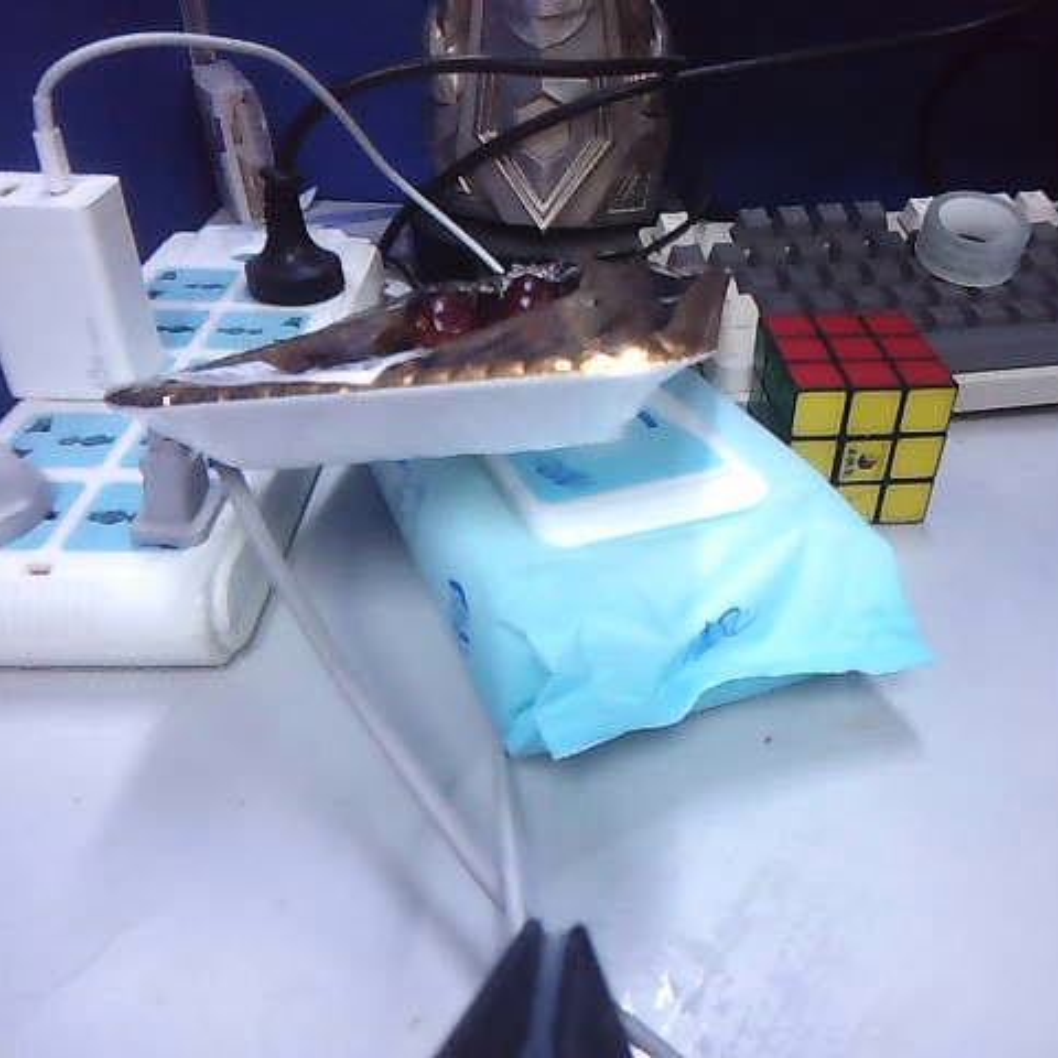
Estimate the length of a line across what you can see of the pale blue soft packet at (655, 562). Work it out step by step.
Real span ≈ 11.5 cm
Endpoints: (447, 625), (848, 505)
Span in pixels = √((848 - 447)² + (625 - 505)²) = 419 px
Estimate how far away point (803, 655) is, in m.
0.256
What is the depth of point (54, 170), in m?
0.317
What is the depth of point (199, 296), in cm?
41.7
